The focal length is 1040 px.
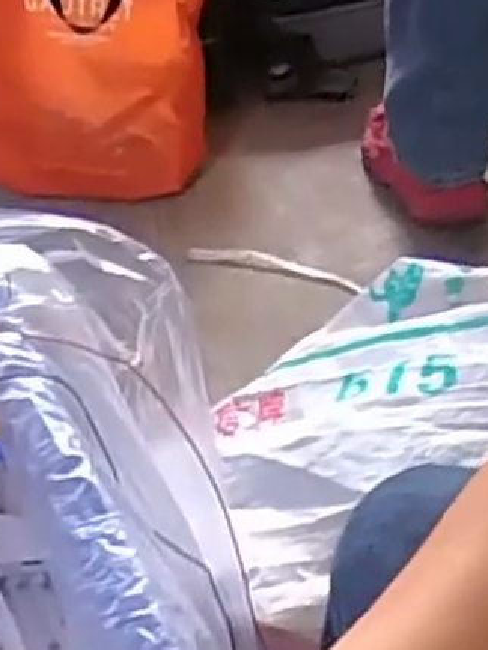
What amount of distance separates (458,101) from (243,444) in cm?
63.3

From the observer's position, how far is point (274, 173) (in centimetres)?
141.7

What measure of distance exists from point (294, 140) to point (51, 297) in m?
0.927

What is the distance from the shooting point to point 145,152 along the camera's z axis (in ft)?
4.457

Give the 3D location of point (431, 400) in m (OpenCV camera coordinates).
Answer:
(0.130, 0.053, 0.713)

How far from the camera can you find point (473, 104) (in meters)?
1.285

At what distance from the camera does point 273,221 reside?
1304 millimetres

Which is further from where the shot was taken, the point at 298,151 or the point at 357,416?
the point at 298,151

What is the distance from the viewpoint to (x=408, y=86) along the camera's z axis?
1.244 m

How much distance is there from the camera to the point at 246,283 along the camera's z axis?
1253 millimetres

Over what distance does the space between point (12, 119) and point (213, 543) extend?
0.746 m

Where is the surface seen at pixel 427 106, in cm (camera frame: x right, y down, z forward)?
(22.3, -26.7, 125.7)

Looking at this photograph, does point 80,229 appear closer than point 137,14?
Yes

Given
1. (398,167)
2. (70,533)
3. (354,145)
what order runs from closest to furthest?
(70,533) < (398,167) < (354,145)

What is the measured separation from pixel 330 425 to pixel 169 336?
142mm

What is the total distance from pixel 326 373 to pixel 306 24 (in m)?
0.866

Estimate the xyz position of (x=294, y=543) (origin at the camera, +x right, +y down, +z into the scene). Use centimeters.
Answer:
(3.5, 15.2, 72.4)

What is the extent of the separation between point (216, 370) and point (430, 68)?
0.447 m

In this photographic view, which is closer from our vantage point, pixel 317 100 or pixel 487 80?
pixel 487 80

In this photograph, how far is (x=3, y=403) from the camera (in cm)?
54.3

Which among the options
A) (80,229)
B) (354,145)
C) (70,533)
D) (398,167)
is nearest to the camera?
(70,533)

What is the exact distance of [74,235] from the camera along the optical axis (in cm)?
69.6

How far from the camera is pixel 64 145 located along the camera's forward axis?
132.6 centimetres
